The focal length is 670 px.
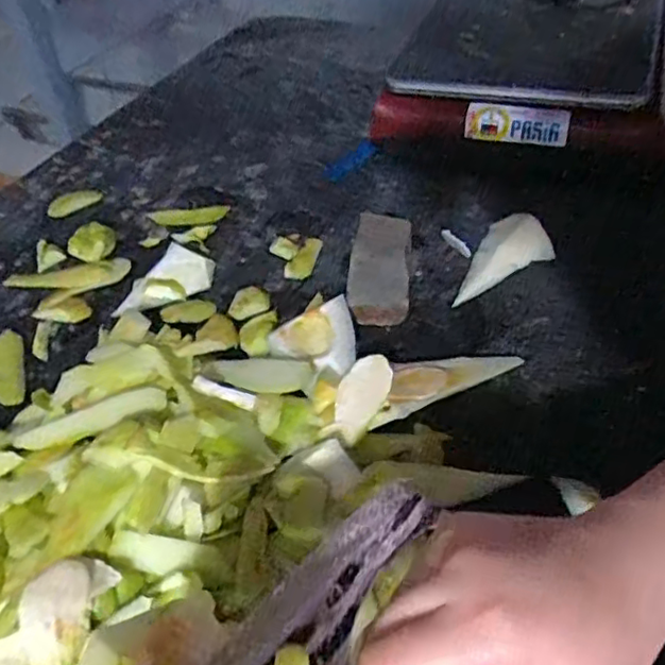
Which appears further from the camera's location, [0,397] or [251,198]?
[251,198]

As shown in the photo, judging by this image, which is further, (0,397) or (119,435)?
(0,397)

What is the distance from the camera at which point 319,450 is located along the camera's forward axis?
42.3 cm

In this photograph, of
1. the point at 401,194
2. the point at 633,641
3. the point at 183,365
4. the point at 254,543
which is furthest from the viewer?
the point at 401,194

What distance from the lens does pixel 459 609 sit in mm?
217

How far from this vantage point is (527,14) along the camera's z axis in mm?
812

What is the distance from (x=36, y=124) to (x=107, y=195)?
180.5 centimetres

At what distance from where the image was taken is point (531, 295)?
0.55 metres

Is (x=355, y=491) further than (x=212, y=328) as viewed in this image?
No

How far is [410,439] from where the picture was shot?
0.45 m

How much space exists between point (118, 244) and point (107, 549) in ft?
1.10

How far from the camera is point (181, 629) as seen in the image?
249 millimetres

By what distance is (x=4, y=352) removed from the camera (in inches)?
21.25

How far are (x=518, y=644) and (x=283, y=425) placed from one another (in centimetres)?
26.0

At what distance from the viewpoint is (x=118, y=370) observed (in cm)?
49.1

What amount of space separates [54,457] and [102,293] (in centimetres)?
18.3

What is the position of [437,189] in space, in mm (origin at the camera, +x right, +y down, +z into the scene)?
(104, -142, 669)

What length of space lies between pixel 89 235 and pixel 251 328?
20.7cm

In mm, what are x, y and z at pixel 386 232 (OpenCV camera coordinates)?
(47, -88, 591)

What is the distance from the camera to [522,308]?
21.37 inches

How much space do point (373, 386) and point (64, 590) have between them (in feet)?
0.71

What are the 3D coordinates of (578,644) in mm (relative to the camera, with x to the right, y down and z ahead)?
(81, 103, 219)

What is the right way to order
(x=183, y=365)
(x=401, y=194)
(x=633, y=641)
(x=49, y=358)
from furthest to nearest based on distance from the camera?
(x=401, y=194) > (x=49, y=358) > (x=183, y=365) > (x=633, y=641)
